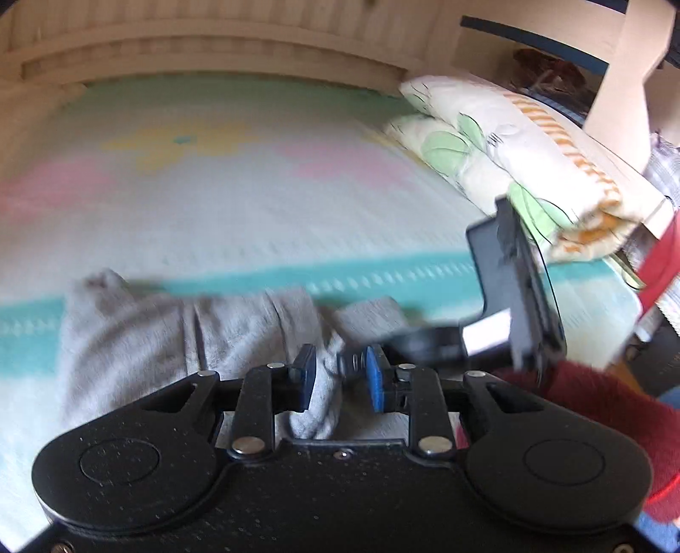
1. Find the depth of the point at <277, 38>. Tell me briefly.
The camera is separated from the point at <277, 38> by 95.4 cm.
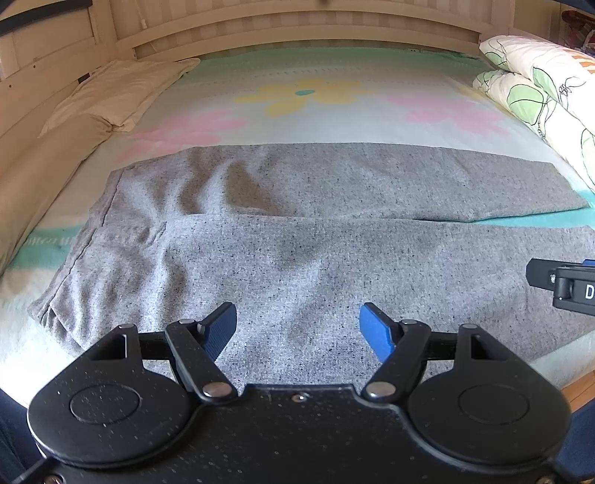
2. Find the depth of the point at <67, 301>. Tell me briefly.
The camera is separated from the point at <67, 301> by 23.4 cm.
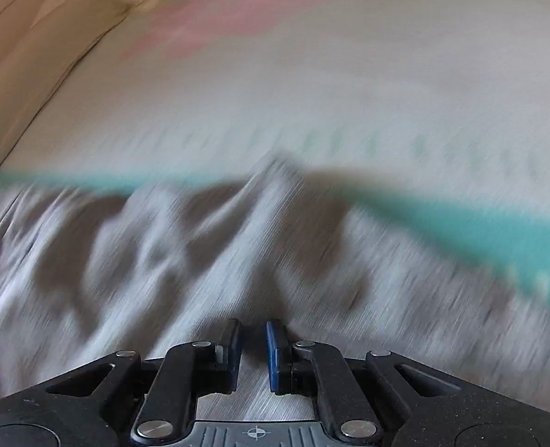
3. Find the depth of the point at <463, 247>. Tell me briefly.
The camera is separated from the point at <463, 247> by 19.1 cm.
